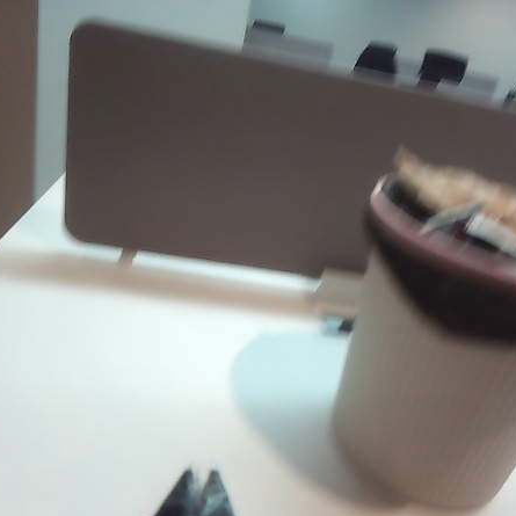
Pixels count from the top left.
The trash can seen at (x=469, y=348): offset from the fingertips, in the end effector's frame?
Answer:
right: 18.2 centimeters, down: 17.9 centimeters and forward: 28.7 centimeters
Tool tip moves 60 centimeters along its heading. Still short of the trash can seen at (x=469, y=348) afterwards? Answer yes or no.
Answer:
no
